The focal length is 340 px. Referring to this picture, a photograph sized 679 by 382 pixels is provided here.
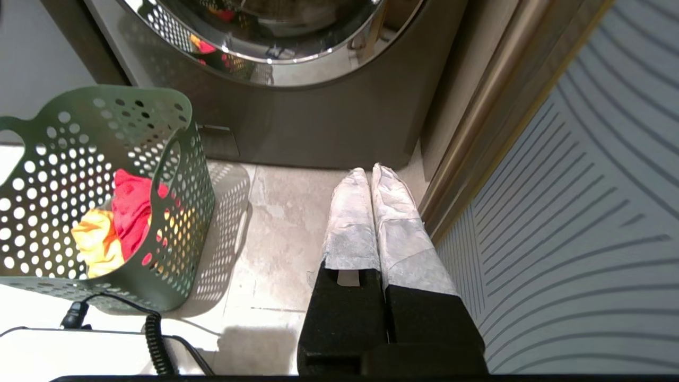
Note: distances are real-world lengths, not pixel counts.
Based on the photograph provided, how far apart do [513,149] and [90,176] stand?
78.9 cm

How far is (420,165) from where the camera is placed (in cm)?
94.9

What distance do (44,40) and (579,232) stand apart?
0.91 m

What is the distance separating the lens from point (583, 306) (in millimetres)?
238

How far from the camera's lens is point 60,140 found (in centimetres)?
63.7

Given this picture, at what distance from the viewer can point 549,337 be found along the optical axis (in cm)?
26.9

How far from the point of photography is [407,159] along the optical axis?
0.90 meters

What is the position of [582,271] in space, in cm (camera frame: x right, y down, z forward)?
(16.6, 5.5, 23.5)

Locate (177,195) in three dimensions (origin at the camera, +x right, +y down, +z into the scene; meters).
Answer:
(-0.292, 0.005, 0.599)

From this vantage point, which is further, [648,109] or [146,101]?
[146,101]

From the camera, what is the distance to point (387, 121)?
767 mm

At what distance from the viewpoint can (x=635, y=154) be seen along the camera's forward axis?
0.20 meters

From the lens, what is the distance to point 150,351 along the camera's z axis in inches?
17.56

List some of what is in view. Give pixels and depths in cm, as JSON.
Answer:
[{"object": "basket", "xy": [159, 101], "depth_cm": 66.8}]

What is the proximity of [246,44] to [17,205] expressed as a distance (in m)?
0.47

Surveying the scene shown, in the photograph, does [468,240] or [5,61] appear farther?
[5,61]

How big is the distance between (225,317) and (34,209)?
1.298ft

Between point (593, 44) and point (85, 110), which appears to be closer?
point (593, 44)
